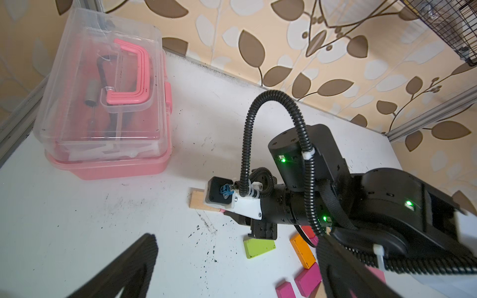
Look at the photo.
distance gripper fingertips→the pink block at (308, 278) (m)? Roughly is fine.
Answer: 0.34 meters
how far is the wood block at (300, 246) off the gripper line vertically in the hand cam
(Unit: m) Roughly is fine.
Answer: down 0.25 meters
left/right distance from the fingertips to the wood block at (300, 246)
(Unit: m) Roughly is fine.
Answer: right 0.13 meters
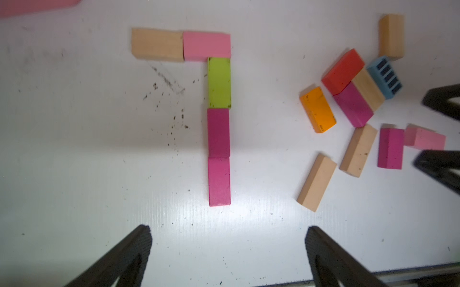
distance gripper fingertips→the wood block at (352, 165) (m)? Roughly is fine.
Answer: 0.23 meters
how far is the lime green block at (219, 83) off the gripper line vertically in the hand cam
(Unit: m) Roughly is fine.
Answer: up 0.06 meters
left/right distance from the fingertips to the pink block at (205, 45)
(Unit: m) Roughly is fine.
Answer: left 0.03 meters
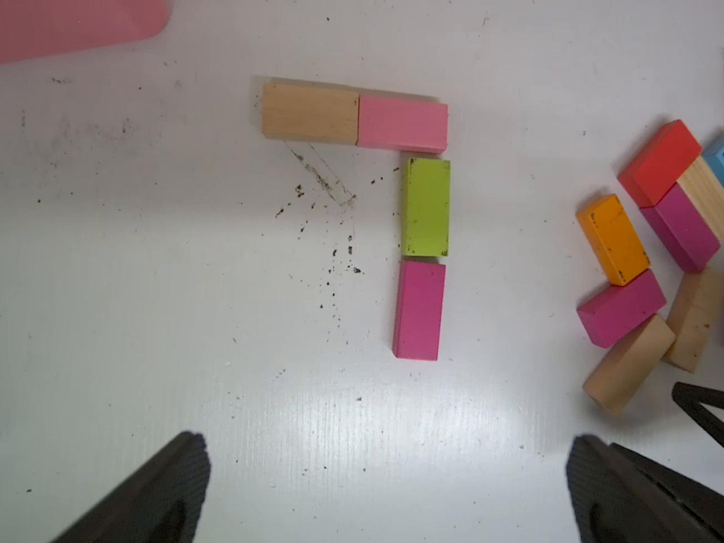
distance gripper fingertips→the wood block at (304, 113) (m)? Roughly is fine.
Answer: 0.19 meters
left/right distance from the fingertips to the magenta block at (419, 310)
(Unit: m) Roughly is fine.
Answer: right 0.02 meters
